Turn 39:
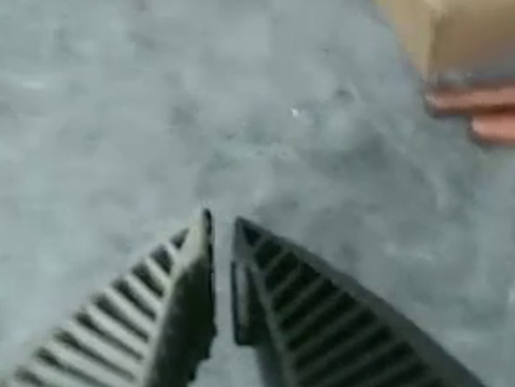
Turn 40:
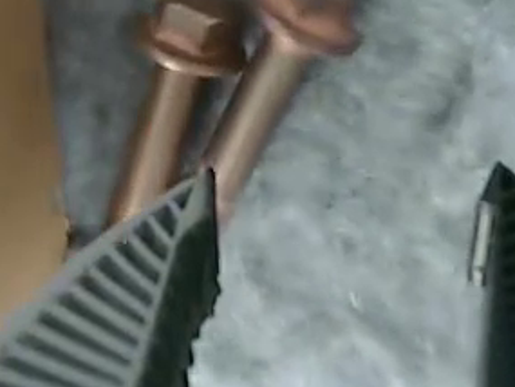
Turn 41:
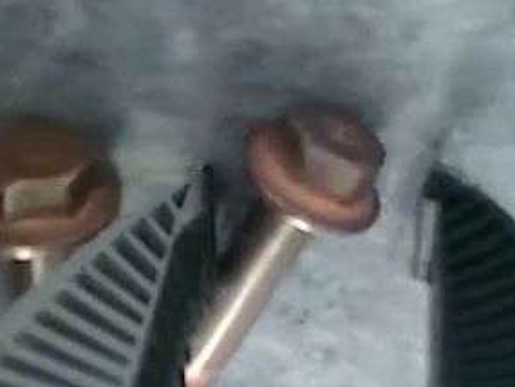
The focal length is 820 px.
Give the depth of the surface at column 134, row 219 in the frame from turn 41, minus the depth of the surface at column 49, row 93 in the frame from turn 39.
-129 millimetres
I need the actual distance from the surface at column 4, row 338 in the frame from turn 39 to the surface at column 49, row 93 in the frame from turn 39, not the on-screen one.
~70 millimetres
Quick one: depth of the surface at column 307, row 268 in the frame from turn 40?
~164 millimetres
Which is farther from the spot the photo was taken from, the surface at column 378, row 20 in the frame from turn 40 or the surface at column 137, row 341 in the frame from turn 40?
the surface at column 378, row 20 in the frame from turn 40
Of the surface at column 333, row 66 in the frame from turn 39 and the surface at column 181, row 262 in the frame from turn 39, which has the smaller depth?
the surface at column 181, row 262 in the frame from turn 39
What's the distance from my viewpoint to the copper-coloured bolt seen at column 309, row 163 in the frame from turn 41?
~110 millimetres
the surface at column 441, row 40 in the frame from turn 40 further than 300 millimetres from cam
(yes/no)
no
